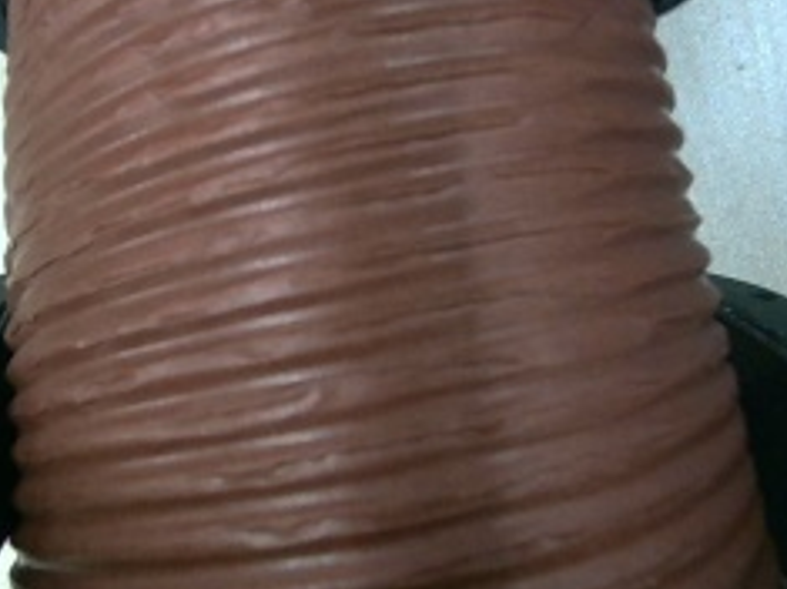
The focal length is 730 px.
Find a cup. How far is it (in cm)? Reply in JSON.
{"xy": [356, 235], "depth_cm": 5.3}
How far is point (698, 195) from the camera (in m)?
0.149
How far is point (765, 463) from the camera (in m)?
0.073
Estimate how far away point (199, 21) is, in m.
0.057
